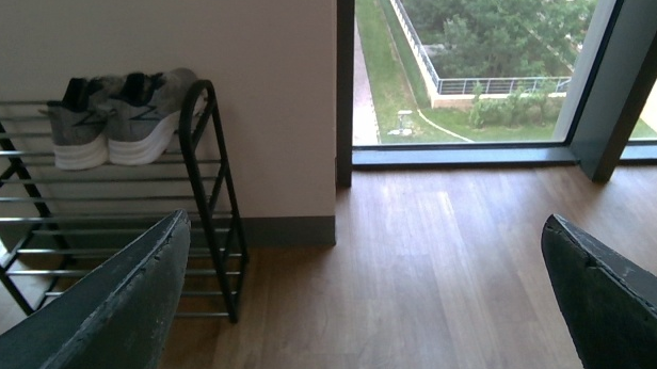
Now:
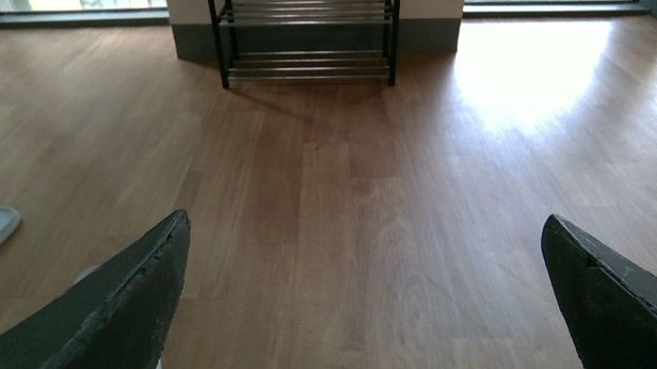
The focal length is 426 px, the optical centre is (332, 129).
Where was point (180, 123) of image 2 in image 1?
hidden
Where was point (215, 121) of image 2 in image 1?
hidden
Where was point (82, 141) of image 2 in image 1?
hidden
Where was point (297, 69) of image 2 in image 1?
hidden
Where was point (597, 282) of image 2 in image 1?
on the gripper
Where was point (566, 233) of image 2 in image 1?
on the gripper
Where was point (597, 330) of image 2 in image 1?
on the gripper
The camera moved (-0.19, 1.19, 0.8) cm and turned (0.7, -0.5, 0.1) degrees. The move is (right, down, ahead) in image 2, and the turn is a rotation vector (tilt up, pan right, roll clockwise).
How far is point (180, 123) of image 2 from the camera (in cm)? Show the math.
Match in image 1: hidden, so can't triangulate
Depth by eye ≈ 107.9 cm
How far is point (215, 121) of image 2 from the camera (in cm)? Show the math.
Match in image 1: hidden, so can't triangulate
Depth by eye ≈ 108.8 cm
